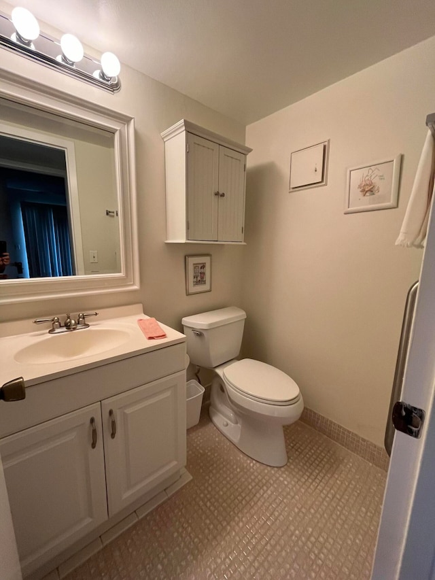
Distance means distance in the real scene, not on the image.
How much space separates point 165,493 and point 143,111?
2031 millimetres

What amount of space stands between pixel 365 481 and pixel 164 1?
242 centimetres

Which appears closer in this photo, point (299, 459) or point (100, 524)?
point (100, 524)

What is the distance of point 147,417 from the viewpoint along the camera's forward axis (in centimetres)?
109

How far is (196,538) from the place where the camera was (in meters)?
1.06

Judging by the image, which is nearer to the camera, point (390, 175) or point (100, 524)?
point (100, 524)

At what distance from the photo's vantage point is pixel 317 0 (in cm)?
94

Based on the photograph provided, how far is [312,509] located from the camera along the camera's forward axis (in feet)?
3.92

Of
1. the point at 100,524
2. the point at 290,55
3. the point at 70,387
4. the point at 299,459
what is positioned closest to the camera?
the point at 70,387

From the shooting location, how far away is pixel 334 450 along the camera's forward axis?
1551mm

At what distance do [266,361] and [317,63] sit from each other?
1.88 metres

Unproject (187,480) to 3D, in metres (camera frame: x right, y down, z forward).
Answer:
(-0.16, 1.02, 1.32)

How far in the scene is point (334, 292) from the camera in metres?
1.53

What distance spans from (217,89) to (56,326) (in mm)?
1604

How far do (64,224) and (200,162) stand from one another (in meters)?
0.81

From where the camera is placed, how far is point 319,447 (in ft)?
5.17

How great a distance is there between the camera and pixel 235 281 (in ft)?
6.68

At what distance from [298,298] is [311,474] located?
40.5 inches

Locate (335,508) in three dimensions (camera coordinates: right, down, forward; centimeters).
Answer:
(58, 106, 120)

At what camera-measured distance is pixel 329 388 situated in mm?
1624

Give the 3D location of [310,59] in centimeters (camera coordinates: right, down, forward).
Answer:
(47, -116, 124)

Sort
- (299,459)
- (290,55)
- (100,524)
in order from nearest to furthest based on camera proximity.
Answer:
1. (100,524)
2. (290,55)
3. (299,459)
